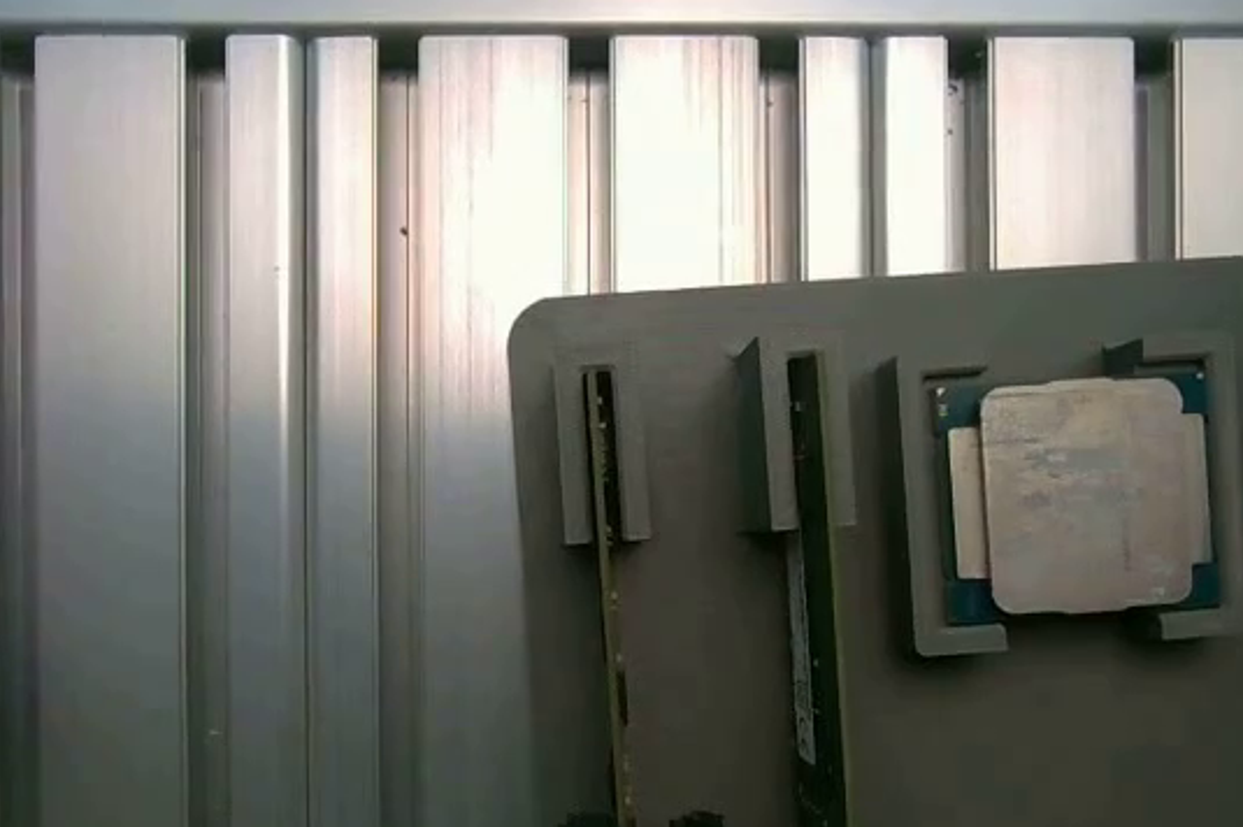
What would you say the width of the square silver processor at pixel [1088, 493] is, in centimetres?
From the image, the width of the square silver processor at pixel [1088, 493] is estimated at 4.9 cm.
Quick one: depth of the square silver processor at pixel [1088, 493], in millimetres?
The square silver processor at pixel [1088, 493] is at a depth of 169 mm.
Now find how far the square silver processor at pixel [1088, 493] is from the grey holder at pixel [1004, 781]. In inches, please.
Straight-line distance, the grey holder at pixel [1004, 781] to the square silver processor at pixel [1088, 493]: 2.3 in.
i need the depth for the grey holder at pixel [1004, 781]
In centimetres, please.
From where the picture was taken, the grey holder at pixel [1004, 781] is about 18.2 cm away.
